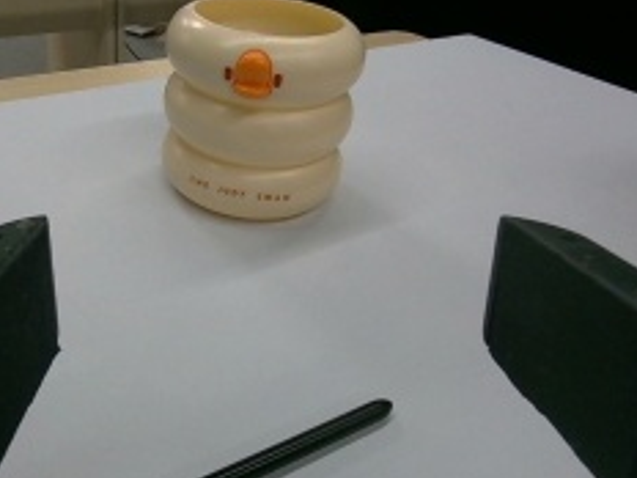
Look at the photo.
How far into the scene is the surface at x=446, y=237, counting from the camera? Report lengths in inches. A rough figure will do. Answer: 13 inches
Quick one: depth of the surface at x=437, y=388? Report lengths in inches. A rough figure will do. Answer: 10 inches
From the camera's point of view, is the surface at x=385, y=160 or the surface at x=253, y=374 farther away? Answer: the surface at x=385, y=160
What is the distance between the camera and the surface at x=361, y=168? Report lengths in inches. A rough figure will do. Answer: 16 inches
Where along the depth axis is the surface at x=457, y=331, counting from the camera? Report lengths in inches. A rough figure will do. Answer: 11 inches
